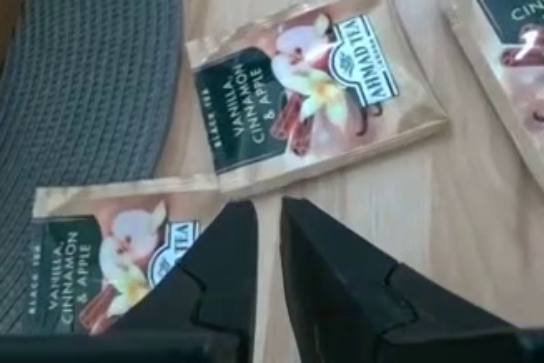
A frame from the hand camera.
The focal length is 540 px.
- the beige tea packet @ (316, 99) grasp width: 0.074 m
